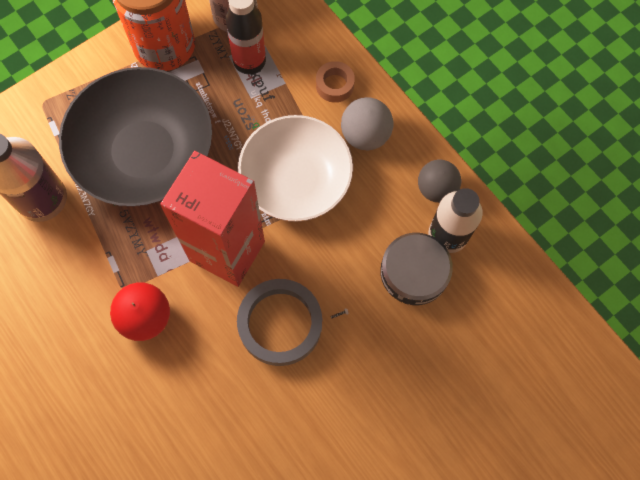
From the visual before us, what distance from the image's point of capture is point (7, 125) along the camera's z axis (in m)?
1.039

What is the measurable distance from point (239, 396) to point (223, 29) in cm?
49.7

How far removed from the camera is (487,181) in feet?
6.337

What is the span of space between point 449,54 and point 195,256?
1300mm

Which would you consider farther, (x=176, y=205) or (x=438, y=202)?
(x=438, y=202)

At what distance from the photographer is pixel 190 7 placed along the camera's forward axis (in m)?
1.097

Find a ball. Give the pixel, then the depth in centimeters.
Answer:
(438, 180), 96.6 centimeters

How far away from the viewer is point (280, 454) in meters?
0.915

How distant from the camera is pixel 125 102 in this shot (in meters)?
1.034

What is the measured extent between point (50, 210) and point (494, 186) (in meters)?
1.217

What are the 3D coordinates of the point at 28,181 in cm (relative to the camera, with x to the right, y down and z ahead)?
(-33.0, -6.6, 89.7)

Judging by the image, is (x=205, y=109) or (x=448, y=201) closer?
(x=448, y=201)

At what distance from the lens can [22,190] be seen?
90.5 cm

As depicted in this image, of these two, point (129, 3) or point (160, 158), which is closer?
point (129, 3)

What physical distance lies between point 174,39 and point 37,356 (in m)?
0.425

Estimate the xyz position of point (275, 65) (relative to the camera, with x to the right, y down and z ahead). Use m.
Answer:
(-0.060, -0.236, 1.070)

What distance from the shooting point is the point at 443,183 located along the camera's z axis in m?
0.966

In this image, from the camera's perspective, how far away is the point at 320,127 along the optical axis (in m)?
1.010
